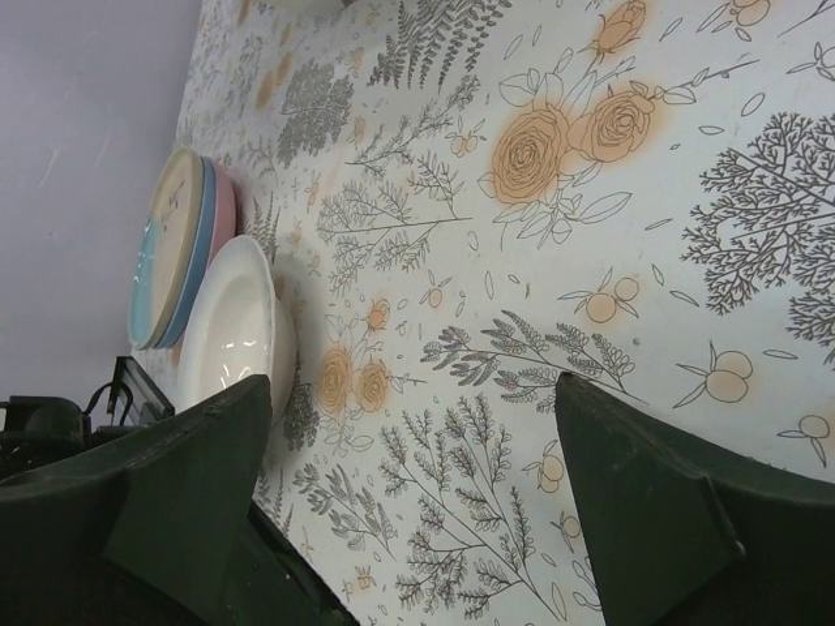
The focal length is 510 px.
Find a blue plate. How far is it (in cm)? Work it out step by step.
Location: (198, 261)
Opposite edges: (171, 346), (213, 173)
Size in pixels = sqrt((213 - 171)^2 + (346 - 173)^2) = 178 px
Physical size: about 16.4 cm
Depth = focal length * physical size / size in pixels = 510 * 16.4 / 178 = 47.0 cm
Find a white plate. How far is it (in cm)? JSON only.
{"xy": [239, 331], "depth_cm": 40.2}
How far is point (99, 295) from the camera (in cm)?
78.8
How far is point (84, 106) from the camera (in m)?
0.74
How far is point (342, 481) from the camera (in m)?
0.29
